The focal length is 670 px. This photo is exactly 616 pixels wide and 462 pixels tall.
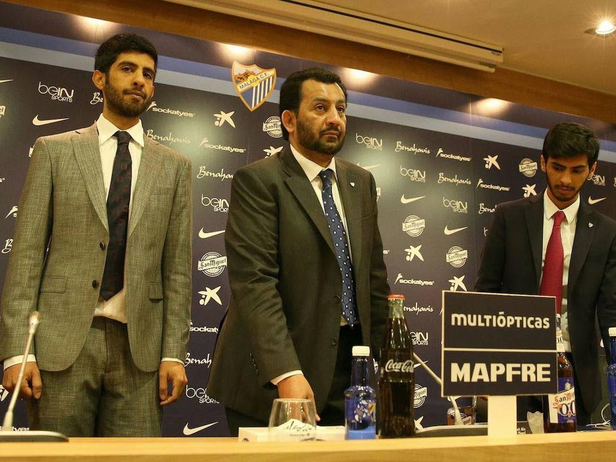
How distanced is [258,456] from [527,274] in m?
1.73

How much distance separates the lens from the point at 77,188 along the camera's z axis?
6.44 ft

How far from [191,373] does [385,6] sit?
104 inches

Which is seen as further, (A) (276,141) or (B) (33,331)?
(A) (276,141)

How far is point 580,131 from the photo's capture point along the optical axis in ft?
7.65

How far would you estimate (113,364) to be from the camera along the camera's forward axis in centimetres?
184

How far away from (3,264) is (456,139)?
3.10 meters

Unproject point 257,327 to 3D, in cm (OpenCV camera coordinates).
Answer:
(-12, 23, 161)

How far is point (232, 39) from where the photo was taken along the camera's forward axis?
14.3 ft

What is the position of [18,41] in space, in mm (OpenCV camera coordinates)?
(-1599, -1048, 3721)

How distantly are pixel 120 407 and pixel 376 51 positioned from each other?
3634 millimetres

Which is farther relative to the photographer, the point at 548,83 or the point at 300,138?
the point at 548,83

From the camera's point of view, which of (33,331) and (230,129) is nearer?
(33,331)

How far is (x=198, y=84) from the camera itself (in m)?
4.07

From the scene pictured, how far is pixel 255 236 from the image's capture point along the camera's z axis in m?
1.78

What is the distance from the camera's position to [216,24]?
4.34 meters

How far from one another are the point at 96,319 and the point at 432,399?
2850 mm

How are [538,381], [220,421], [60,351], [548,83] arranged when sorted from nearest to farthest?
[538,381]
[60,351]
[220,421]
[548,83]

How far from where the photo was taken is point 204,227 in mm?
3932

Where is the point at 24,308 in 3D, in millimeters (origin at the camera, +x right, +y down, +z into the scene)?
(-766, 209, 1824)

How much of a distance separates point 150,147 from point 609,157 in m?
4.44

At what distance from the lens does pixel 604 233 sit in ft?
7.59

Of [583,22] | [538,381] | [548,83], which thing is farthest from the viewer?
[548,83]
